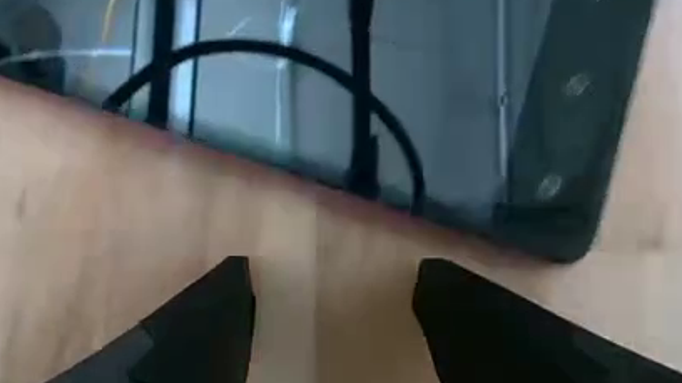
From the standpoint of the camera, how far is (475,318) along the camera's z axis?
3.33 inches

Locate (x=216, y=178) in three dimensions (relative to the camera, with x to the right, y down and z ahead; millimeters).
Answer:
(-25, -3, 106)

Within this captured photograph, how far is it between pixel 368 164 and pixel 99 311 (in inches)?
2.33

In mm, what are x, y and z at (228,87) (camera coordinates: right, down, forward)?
(-22, -20, 103)

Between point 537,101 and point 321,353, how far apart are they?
0.215 feet

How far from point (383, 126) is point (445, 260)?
29 mm

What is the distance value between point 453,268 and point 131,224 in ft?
0.20

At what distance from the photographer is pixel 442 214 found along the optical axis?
4.20 inches

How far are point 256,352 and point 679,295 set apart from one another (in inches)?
3.41

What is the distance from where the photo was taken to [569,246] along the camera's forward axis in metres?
0.11

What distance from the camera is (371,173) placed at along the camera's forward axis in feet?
0.34

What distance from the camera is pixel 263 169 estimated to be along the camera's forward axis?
0.351 feet

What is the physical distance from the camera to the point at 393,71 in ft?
0.35

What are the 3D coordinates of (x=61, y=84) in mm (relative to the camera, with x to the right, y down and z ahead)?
(-54, -21, 99)

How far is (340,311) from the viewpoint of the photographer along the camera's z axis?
0.11 meters

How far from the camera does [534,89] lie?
11.1cm

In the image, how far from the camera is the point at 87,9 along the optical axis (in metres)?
0.10

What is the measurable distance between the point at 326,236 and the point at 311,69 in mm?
33
